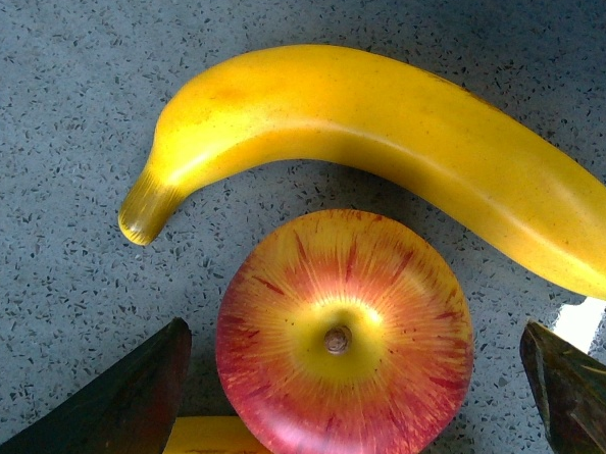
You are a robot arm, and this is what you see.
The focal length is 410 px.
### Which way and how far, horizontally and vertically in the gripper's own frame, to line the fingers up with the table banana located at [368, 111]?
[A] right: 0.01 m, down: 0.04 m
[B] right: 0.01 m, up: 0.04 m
[B] right: 0.01 m, up: 0.04 m

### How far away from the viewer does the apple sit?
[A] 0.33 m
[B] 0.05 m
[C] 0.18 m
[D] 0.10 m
[D] 0.10 m

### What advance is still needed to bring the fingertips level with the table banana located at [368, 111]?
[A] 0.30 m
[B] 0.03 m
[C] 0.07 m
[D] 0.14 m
[C] 0.07 m

